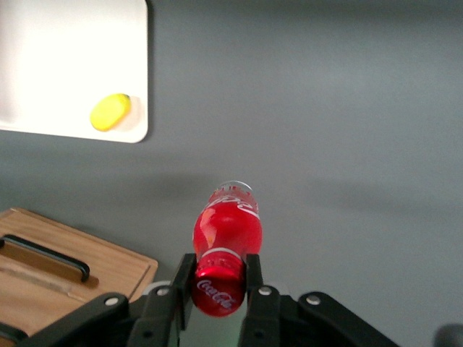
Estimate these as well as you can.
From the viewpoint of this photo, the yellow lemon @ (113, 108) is 0.483 meters away.
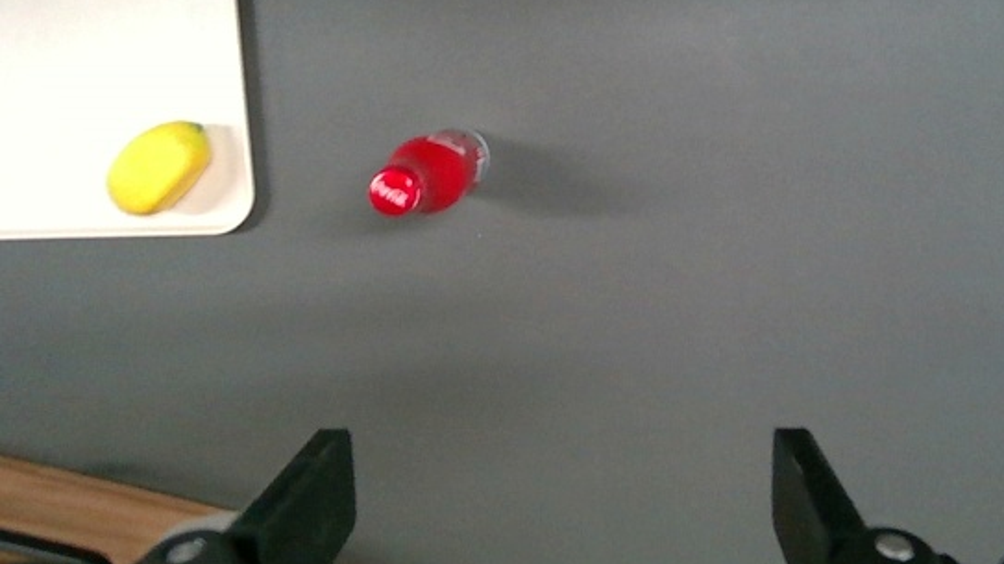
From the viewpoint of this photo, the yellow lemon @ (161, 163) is 0.526 meters away.
